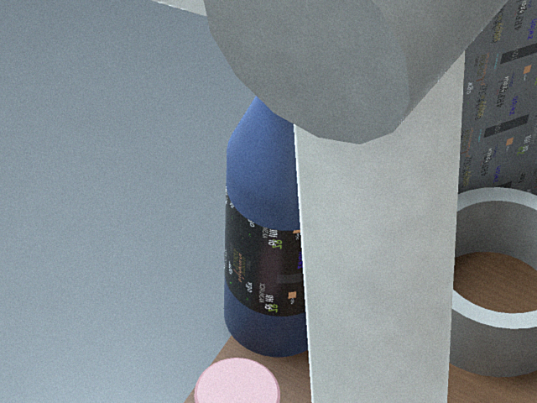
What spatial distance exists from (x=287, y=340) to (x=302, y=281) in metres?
0.05

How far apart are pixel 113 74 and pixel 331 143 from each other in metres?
0.58

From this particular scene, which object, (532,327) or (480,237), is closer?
(532,327)

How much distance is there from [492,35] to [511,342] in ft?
0.54

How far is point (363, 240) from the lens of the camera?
16.24 inches

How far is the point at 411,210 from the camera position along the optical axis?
405 mm

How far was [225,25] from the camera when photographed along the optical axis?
0.37m

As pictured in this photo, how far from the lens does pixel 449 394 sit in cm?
81.4

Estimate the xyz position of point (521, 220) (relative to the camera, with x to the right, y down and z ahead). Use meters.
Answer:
(0.143, 0.011, 0.846)

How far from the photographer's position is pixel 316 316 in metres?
0.46

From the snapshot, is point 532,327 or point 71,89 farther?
point 71,89

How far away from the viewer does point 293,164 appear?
27.80 inches

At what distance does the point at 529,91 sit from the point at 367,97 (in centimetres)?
46.8

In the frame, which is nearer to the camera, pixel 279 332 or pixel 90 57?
pixel 279 332

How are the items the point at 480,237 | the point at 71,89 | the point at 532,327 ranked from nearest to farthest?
the point at 532,327
the point at 480,237
the point at 71,89

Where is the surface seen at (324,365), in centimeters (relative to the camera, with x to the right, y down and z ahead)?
(1.7, 5.1, 46.9)

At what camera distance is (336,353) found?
0.46 metres

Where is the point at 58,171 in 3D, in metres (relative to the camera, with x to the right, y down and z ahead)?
(-0.126, -0.018, 0.903)

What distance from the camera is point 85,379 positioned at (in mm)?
813

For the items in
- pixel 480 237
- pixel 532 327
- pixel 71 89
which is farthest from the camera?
pixel 71 89

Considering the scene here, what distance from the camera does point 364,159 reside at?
38.8 cm

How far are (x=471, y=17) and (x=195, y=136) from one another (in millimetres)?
576

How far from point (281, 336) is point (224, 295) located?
41mm
